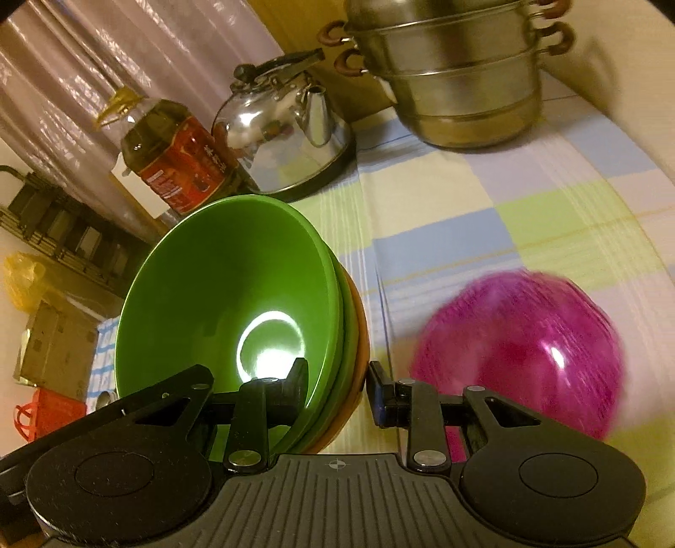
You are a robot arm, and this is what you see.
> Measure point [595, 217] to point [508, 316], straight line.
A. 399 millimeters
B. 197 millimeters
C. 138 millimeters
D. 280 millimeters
B.
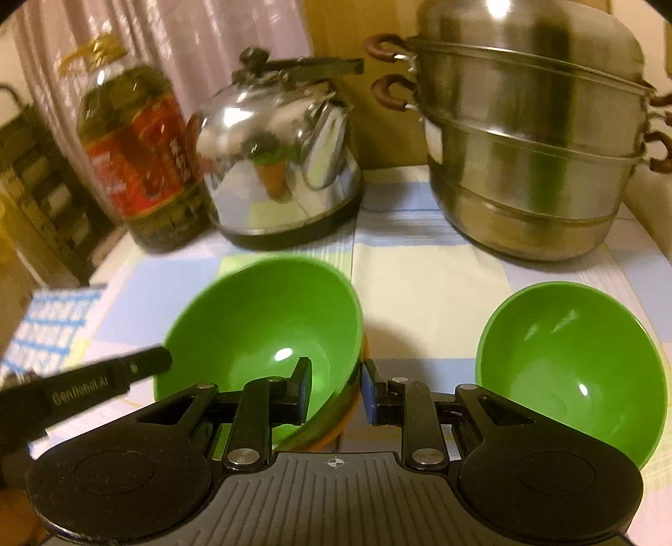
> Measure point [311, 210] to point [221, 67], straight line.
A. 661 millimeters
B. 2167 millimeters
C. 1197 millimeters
C.
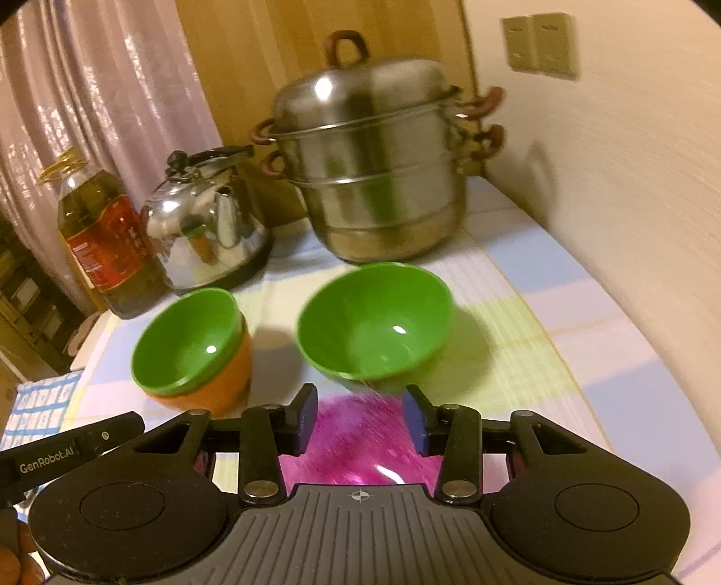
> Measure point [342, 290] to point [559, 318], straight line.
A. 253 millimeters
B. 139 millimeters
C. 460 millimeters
A.
